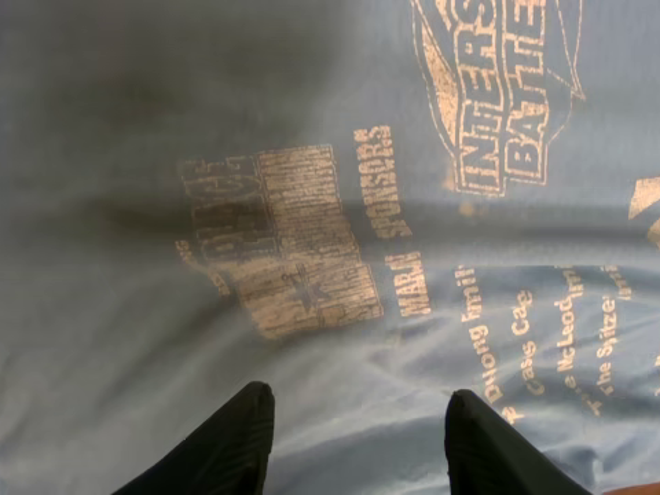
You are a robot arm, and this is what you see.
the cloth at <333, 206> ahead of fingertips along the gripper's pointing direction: 8 centimeters
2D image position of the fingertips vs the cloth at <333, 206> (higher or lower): Lower
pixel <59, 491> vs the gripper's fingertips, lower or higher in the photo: Lower
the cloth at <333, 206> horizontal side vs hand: Left
